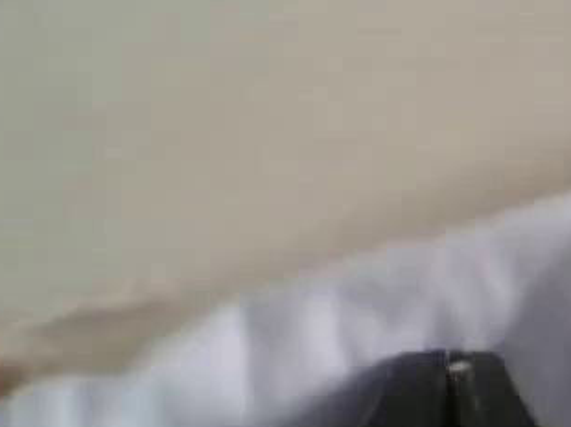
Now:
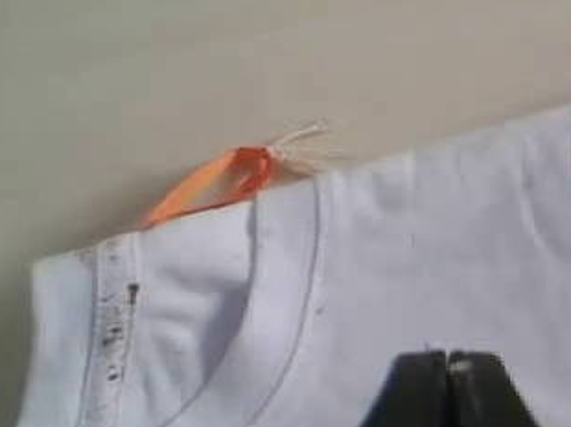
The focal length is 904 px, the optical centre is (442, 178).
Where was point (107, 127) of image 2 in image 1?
out of view
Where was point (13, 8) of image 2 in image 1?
out of view
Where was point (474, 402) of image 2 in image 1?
on the gripper
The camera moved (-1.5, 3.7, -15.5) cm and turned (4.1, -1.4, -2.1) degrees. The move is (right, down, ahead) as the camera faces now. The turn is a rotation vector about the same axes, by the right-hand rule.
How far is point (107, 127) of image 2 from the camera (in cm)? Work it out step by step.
Match in image 1: out of view, so can't triangulate
Depth by eye ≈ 30.4 cm
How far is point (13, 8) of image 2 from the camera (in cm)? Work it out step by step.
Match in image 1: out of view, so can't triangulate
Depth by eye ≈ 32.0 cm
